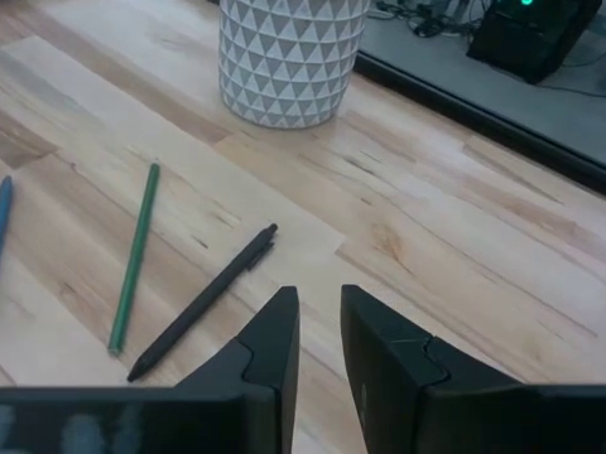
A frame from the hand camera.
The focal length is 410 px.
Q: The white patterned pot seen at (x=288, y=38): lateral and vertical shift needed to align the TCP (millimetres)? Answer in JSON. Use signs: + is right and down.
A: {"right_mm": -5, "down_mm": -83}
Q: Advance the TCP 400 mm along its approach direction: would it remain short of the white patterned pot seen at (x=288, y=38)? Answer in JSON.
A: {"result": false}
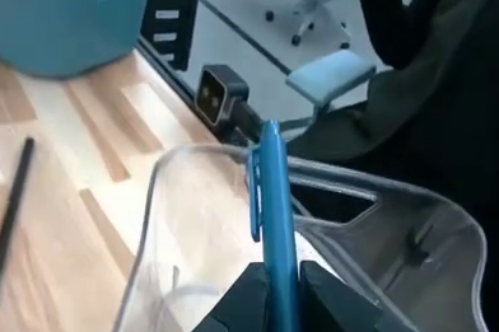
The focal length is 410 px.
Q: The blue pen seen at (x=271, y=218): lateral and vertical shift needed to align the TCP (millimetres)? Answer in JSON. Count right and down as positive.
A: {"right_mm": -3, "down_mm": -16}
Q: Advance the TCP 300 mm along its approach direction: would it remain short of the dark pencil seen at (x=17, y=188)? Answer in JSON.
A: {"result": false}
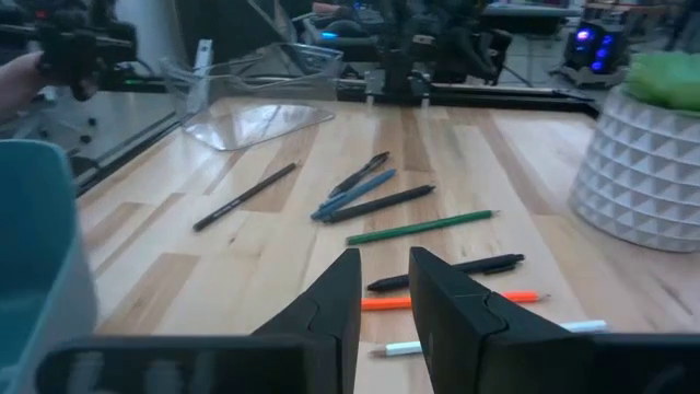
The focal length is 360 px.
Q: The white pencil seen at (x=385, y=351): lateral and vertical shift needed to align the TCP (millimetres)? Answer in JSON. Use signs: + is right and down.
A: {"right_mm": 12, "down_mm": 125}
Q: Advance the TCP 200 mm along its approach direction: would it remain short of the blue pen seen at (x=361, y=189)? Answer in JSON.
A: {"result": true}
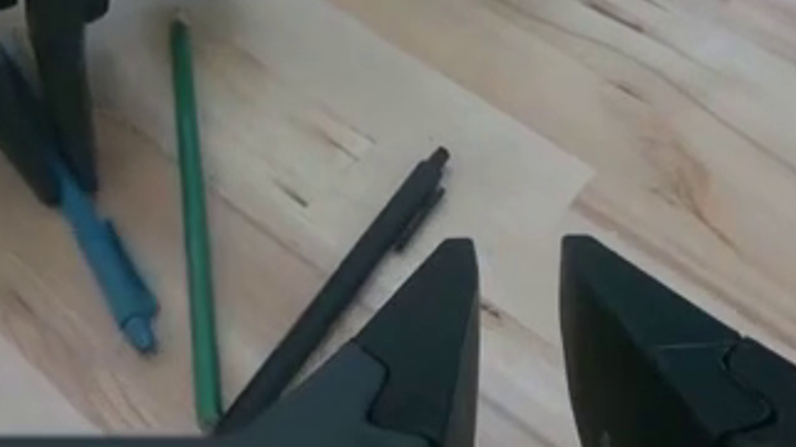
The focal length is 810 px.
Q: The blue pen seen at (x=132, y=304): lateral and vertical shift needed to align the TCP (millimetres)? Answer in JSON. Positive means right and down.
A: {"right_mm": -106, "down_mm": 84}
Q: Advance the TCP 90 mm along its approach direction: would it remain short of the black pen seen at (x=420, y=194)? Answer in JSON.
A: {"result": true}
